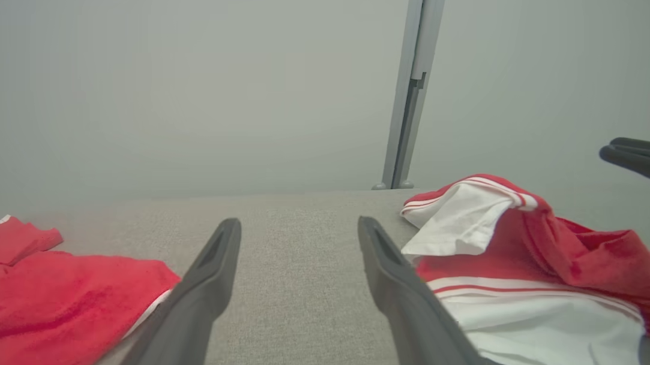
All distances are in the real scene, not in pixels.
How far would I have to move to get from pixel [251, 8] to pixel [142, 156] in a straight line? Round it. 0.36 metres.
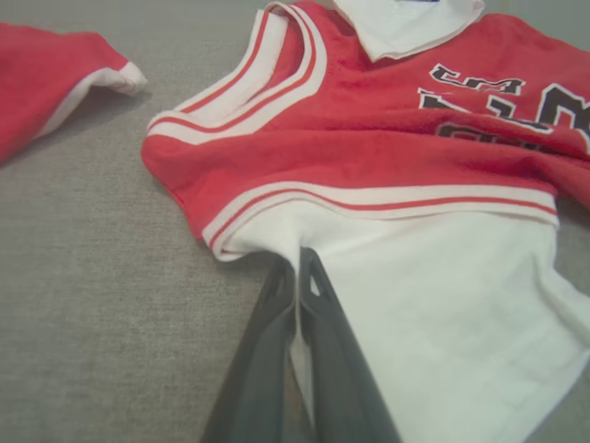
How far would I have to move to get from pixel [385, 132] to pixel [534, 70] in a straight line? Round it. 0.16 metres.
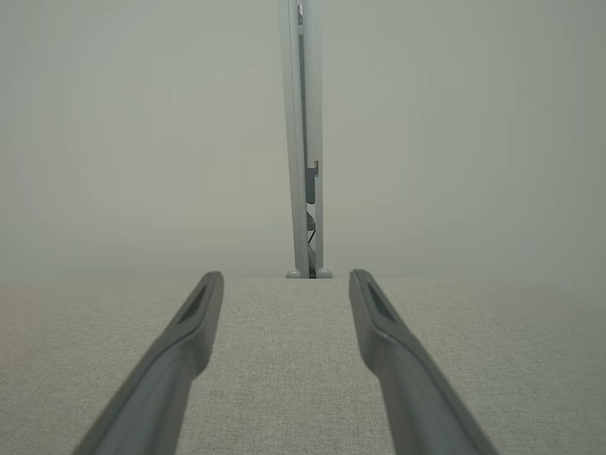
How far would I have to move to get from pixel [592, 210] to pixel [122, 213] in a straight line? Round it. 1.04 metres.
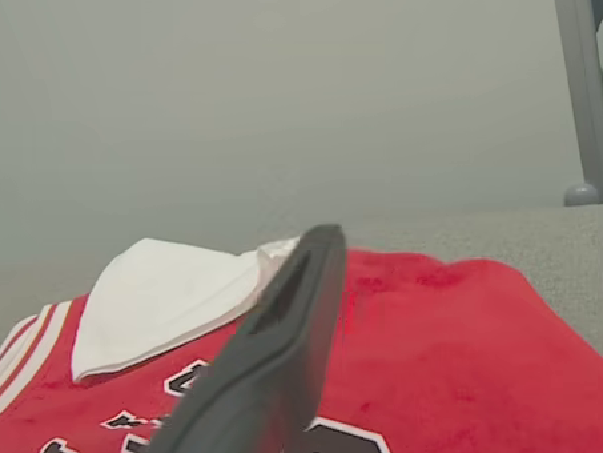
How far would I have to move to get from pixel [99, 441] to pixel [495, 157] in a straight line? Round it. 0.49 metres.
